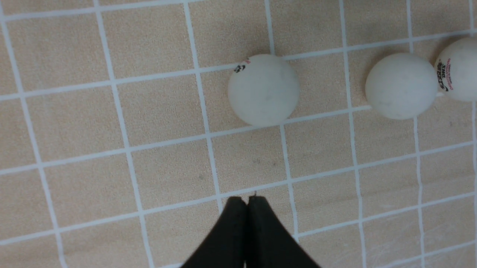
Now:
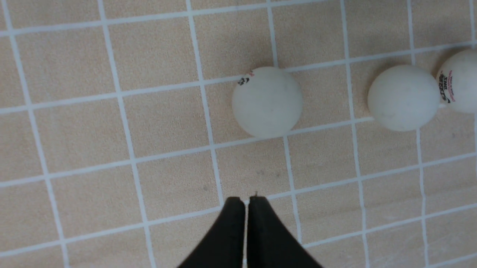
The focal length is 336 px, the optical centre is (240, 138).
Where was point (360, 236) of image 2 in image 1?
[356, 224]
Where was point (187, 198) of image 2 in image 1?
[183, 188]
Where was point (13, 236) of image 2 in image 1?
[8, 226]
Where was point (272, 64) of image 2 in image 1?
[269, 51]
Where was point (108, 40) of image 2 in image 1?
[101, 26]
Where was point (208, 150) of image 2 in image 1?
[204, 139]
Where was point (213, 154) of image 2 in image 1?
[209, 143]
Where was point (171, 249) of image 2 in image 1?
[167, 238]
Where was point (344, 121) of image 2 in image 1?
[341, 109]
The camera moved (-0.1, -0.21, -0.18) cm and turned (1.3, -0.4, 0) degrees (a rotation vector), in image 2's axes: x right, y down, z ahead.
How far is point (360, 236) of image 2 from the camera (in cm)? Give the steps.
In image 1: (356, 224)
Lens distortion: small
With the camera's turn undone = (356, 224) rotated by (-1.3, 0.4, 0) degrees = (359, 232)
Disparity in y = 232 - 236 = -4 px, too small to triangulate
Estimated depth ≈ 23.4 cm
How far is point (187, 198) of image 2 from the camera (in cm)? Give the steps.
In image 1: (183, 188)
Lens distortion: small
With the camera's turn undone = (183, 188) rotated by (-1.3, 0.4, 0) degrees = (185, 196)
Disparity in x = 185 - 187 = -2 px, too small to triangulate
Estimated depth ≈ 20.6 cm
